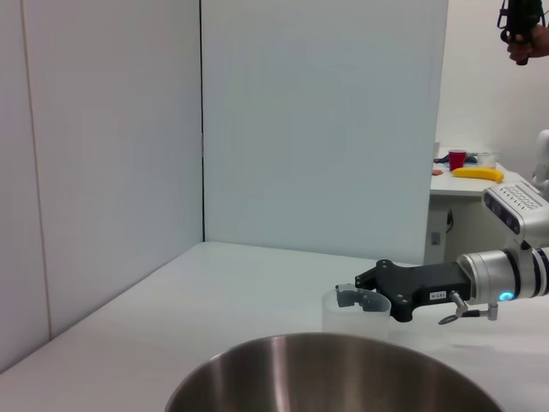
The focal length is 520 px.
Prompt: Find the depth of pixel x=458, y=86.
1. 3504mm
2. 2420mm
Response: 2.

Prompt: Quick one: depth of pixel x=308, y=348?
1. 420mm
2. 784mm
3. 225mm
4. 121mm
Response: 1.

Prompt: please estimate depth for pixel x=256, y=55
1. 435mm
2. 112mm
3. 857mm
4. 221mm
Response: 3.

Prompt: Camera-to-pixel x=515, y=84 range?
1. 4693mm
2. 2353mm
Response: 2.

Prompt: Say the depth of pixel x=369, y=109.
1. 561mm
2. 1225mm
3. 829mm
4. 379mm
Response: 3.

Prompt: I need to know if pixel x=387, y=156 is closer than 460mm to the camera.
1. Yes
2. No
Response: 2.

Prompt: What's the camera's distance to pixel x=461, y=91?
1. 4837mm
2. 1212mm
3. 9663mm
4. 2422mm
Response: 4.

